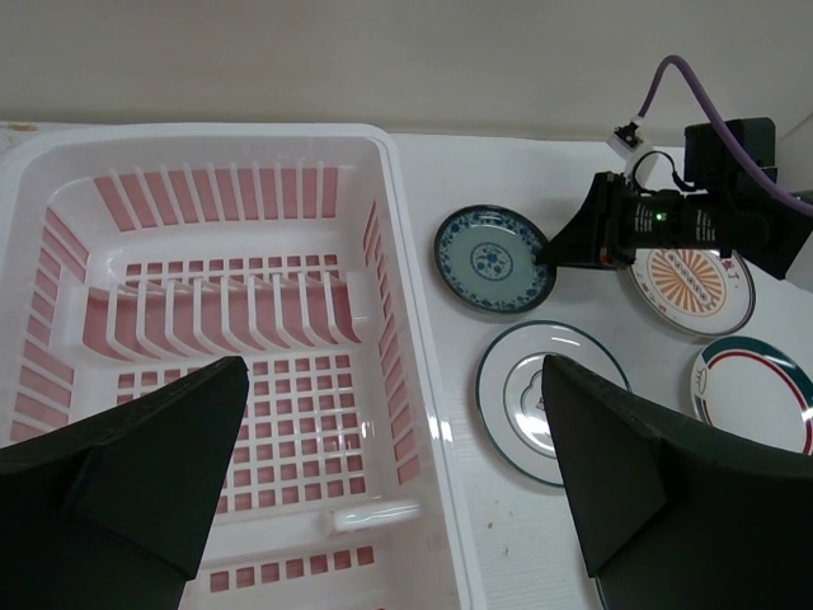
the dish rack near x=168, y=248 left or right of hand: left
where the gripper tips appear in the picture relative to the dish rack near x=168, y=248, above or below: below
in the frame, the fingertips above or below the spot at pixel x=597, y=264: below
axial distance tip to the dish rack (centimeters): 29.1
